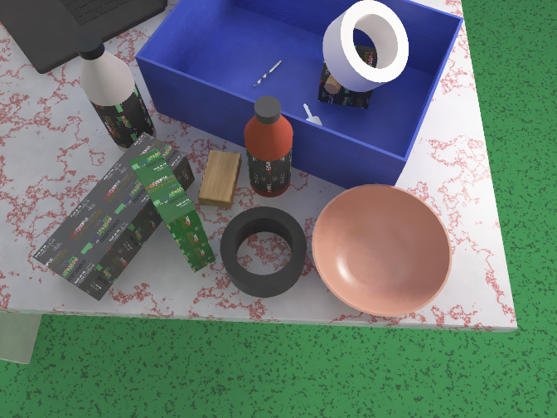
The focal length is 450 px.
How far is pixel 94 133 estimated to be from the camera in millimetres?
698

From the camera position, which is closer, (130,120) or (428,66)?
(130,120)

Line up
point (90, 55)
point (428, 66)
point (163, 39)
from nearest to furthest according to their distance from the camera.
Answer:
point (90, 55) < point (163, 39) < point (428, 66)

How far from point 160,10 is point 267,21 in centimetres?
18.8

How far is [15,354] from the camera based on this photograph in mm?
1150

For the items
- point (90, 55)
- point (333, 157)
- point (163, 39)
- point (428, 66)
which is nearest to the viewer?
point (90, 55)

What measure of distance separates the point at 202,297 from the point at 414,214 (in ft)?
0.985

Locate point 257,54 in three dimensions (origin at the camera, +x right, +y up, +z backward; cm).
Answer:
(-3.5, 25.9, -76.0)

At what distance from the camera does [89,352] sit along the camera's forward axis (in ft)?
4.028

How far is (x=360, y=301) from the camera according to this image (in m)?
0.566

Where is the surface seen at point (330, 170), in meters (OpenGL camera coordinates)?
(0.073, 0.054, -0.633)

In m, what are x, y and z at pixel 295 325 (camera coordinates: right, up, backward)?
(0.047, -0.323, -1.256)

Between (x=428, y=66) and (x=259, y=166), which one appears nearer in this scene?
(x=259, y=166)

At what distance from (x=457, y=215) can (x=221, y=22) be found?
0.508m

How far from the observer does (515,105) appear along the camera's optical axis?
1.570 meters

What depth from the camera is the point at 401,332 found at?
1247mm

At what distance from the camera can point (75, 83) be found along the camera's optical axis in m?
0.738

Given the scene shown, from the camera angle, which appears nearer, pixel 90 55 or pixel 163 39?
pixel 90 55

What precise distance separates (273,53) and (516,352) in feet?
3.404

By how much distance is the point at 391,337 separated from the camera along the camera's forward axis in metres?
1.242

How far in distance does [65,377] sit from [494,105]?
158.6 cm

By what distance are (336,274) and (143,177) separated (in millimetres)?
272

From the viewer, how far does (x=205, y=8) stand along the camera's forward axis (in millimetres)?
718
